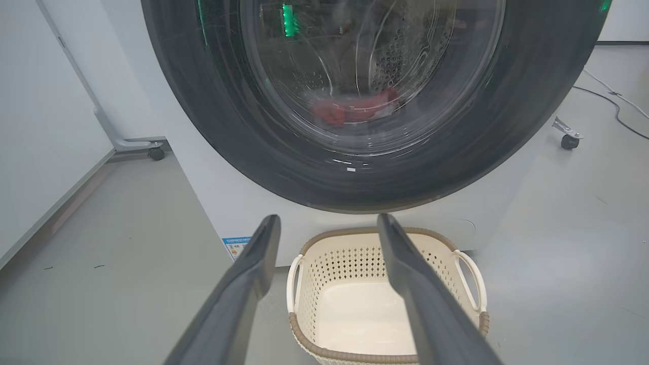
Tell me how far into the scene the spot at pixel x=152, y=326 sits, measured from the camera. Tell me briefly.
The spot at pixel x=152, y=326 sits 42.0cm from the camera.
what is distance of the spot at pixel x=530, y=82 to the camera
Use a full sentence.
The camera sees the spot at pixel x=530, y=82 at a depth of 27.3cm.
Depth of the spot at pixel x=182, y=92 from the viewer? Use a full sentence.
Measured from the camera, the spot at pixel x=182, y=92 is 27.5cm away.
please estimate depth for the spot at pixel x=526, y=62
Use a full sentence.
From the viewpoint of this photo, the spot at pixel x=526, y=62 is 26.5cm away.
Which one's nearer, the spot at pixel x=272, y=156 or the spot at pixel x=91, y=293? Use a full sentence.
Of the spot at pixel x=91, y=293 and the spot at pixel x=272, y=156, the one nearer the lens is the spot at pixel x=272, y=156.
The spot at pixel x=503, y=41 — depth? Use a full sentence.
From the viewpoint of this photo, the spot at pixel x=503, y=41 is 26.3cm away.
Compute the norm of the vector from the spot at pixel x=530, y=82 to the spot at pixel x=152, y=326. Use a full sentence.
Going straight from the spot at pixel x=530, y=82 to the spot at pixel x=152, y=326 covers 66.2cm.
